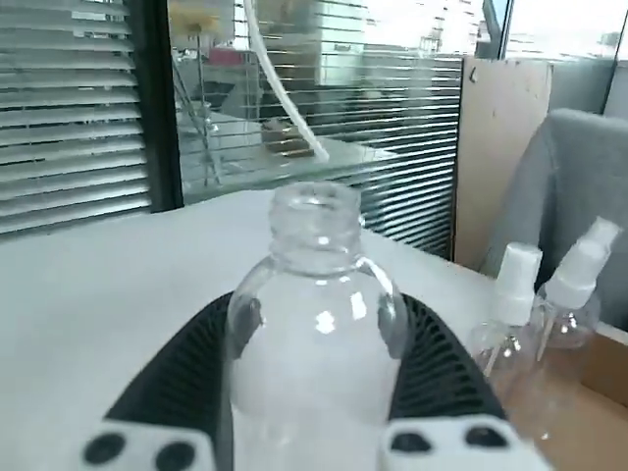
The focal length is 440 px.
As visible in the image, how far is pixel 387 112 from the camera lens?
3.843 ft

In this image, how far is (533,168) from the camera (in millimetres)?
494

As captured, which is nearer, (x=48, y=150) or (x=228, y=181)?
(x=48, y=150)

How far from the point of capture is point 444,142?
1365mm

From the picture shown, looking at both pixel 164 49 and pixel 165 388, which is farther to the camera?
pixel 164 49

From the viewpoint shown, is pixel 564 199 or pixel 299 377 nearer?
pixel 299 377

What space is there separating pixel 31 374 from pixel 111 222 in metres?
0.348

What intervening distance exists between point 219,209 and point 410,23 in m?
0.722

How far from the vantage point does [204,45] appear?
75.9 cm

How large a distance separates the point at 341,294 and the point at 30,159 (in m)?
0.635

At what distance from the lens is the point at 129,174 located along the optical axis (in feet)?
2.227

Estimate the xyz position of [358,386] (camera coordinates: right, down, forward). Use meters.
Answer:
(0.009, 0.036, 0.106)

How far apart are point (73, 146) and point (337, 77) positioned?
613 mm

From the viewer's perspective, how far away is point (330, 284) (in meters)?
0.106

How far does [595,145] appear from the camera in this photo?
45.6 cm

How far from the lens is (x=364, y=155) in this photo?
1167mm

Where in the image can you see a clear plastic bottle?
(314, 305)

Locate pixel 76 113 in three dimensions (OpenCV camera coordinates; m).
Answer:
(-0.343, -0.171, 0.618)
